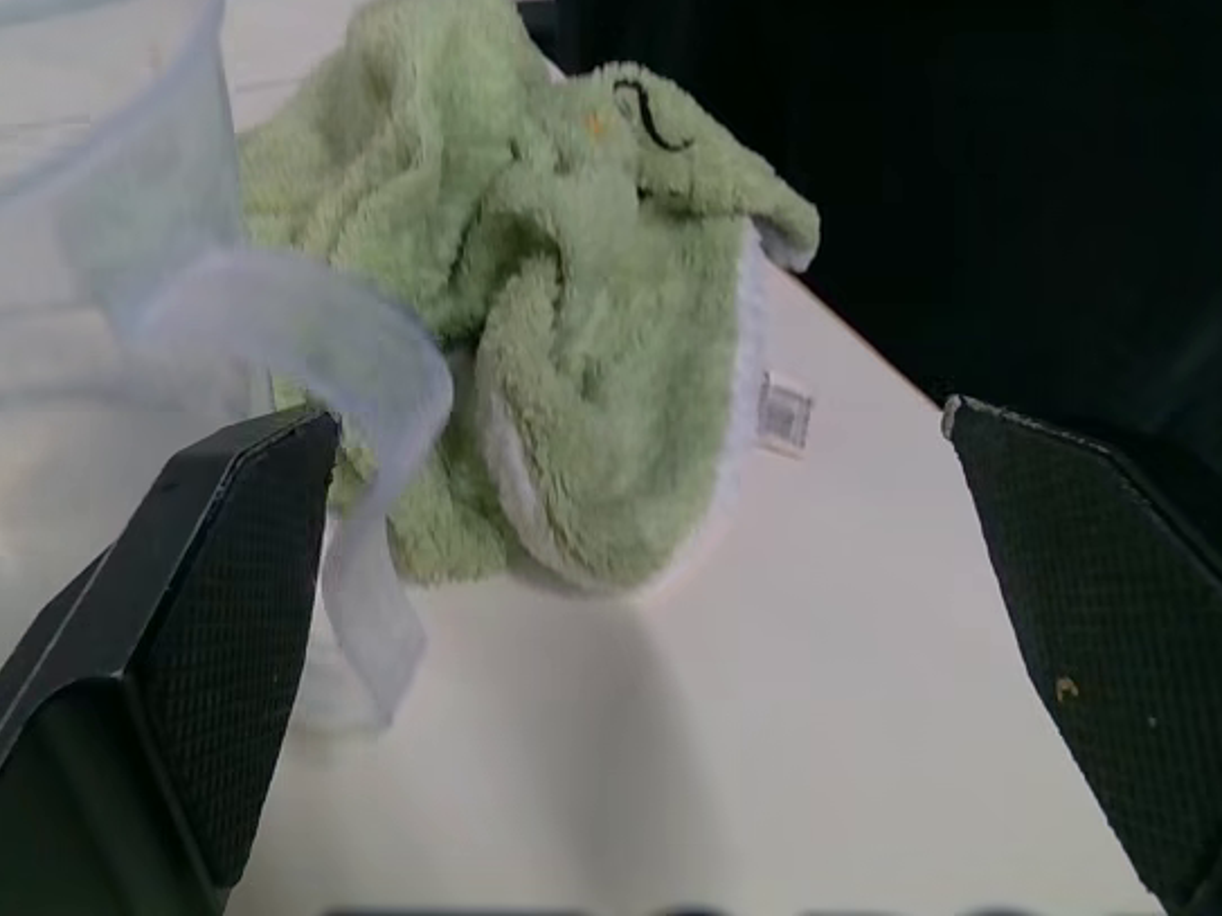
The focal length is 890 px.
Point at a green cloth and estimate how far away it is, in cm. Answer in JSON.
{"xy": [543, 307], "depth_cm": 16.1}
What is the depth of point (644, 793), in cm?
14.2
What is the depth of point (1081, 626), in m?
0.077
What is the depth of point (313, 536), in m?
0.092
